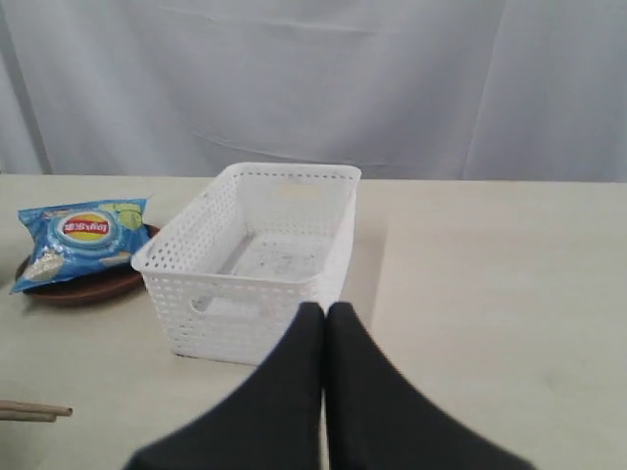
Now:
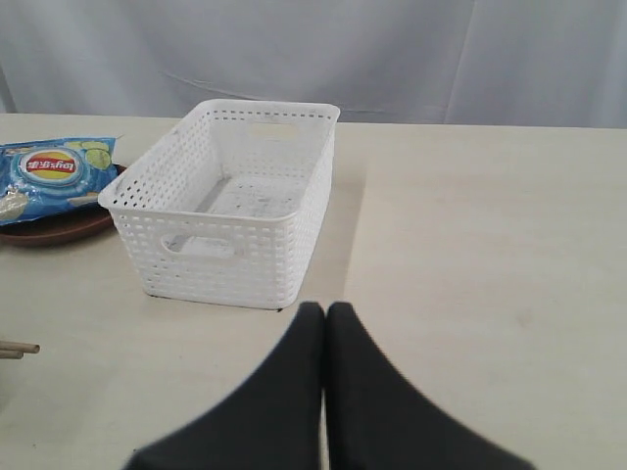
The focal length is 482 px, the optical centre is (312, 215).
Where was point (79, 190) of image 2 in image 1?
[111, 250]
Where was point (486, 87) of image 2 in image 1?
[503, 142]
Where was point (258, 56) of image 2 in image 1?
[280, 116]
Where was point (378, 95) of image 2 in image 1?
[397, 151]
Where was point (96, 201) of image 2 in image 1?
[128, 262]
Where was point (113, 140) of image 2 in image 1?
[143, 201]
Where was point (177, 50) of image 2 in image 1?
[204, 112]
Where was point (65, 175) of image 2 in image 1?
[98, 237]
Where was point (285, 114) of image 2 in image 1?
[308, 175]
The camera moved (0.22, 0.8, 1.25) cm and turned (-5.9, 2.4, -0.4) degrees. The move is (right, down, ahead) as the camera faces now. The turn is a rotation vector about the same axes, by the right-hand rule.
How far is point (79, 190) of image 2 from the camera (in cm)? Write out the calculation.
In image 1: (111, 250)
Lens distortion: small
With the camera's turn undone = (111, 250) rotated by (5.9, -2.4, 0.4) degrees = (87, 199)
Shift in y = 199 - 190 = 9 px, too small to triangulate
Depth by eye ≈ 48.3 cm
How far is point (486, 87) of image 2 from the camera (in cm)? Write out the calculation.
In image 1: (503, 142)
Lens distortion: small
With the camera's turn undone = (503, 142) rotated by (5.9, -2.4, 0.4) degrees = (484, 93)
Shift in y = 93 - 87 = 6 px, too small to triangulate
Depth by eye ≈ 95.9 cm
